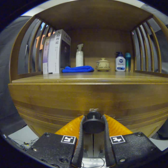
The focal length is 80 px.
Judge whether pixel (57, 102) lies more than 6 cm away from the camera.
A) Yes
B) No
A)
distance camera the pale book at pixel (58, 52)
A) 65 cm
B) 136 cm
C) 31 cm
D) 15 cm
C)
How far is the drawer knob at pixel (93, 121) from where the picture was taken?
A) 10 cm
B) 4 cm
A)
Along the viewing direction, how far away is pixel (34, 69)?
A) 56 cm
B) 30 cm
B)
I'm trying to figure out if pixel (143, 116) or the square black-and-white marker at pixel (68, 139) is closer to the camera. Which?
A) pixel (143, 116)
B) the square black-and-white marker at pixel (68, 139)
B)
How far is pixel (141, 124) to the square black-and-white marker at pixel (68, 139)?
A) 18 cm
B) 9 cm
A)
